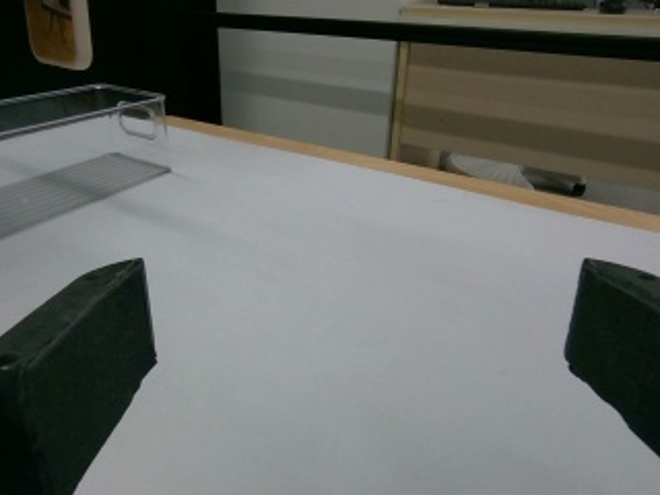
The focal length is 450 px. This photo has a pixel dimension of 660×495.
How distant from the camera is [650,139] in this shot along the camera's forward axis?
3.992ft

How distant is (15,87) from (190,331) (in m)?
1.213

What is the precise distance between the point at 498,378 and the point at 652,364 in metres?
0.152

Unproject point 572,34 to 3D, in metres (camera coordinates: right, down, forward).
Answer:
(0.500, -0.441, 0.932)

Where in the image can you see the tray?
(5,114)

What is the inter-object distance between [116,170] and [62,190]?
1.95 inches

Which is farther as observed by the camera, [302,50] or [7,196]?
[302,50]

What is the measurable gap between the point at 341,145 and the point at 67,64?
134.7 cm

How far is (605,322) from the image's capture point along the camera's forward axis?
0.087 metres

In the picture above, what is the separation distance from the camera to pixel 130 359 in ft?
0.272

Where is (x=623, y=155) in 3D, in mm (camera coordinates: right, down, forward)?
(824, -258, 1271)

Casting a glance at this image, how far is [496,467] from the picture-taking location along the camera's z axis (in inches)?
7.01

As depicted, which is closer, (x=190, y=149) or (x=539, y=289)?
(x=539, y=289)

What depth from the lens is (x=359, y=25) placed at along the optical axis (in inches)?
44.76

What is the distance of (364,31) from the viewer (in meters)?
1.141

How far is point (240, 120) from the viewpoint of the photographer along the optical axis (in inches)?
71.04

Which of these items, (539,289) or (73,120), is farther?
(73,120)

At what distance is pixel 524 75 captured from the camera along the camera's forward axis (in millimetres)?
1289
